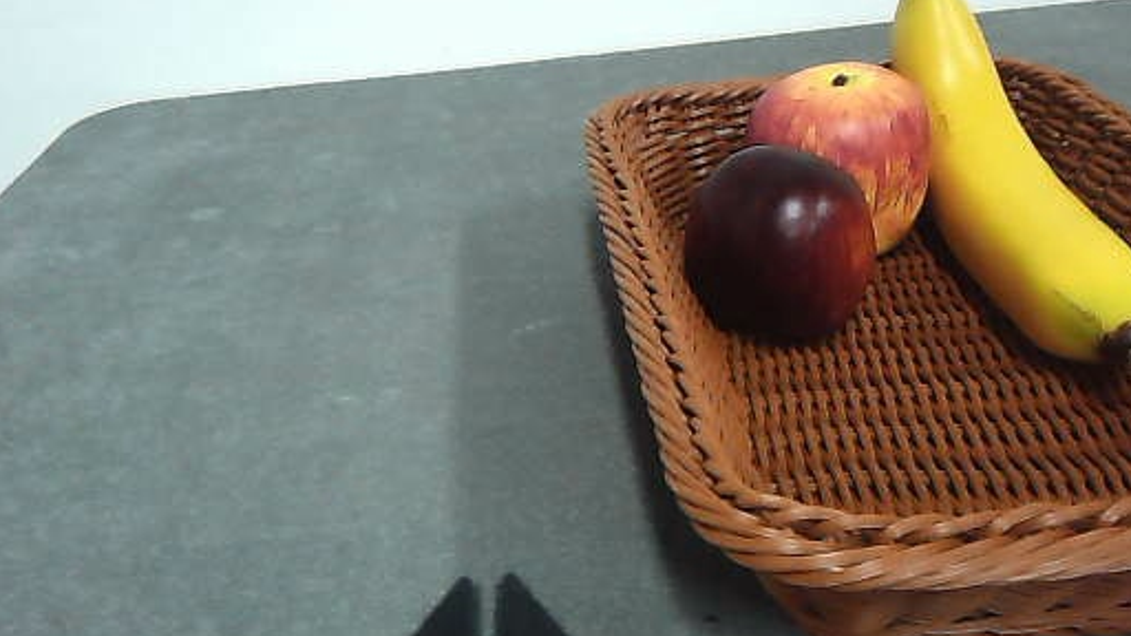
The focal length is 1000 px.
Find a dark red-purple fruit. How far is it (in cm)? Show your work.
Pixel: (778, 237)
Opposite edges: (779, 146), (779, 336)
Size in pixels = 336 − 146 = 190 px
True size ≈ 6.4 cm
Depth = focal length × true size / size in pixels = 1000 × 6.4 / 190 = 33.7 cm
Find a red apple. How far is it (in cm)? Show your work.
Pixel: (858, 115)
Opposite edges: (789, 75), (924, 192)
Size in pixels = √((924 − 789)² + (192 − 75)²) = 179 px
True size ≈ 6.7 cm
Depth = focal length × true size / size in pixels = 1000 × 6.7 / 179 = 37.4 cm
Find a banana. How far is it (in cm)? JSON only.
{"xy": [1070, 281], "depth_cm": 30.9}
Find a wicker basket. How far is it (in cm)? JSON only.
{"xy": [931, 484], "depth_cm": 28.8}
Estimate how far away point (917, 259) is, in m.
0.394
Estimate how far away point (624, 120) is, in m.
0.425
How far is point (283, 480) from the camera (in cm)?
33.6
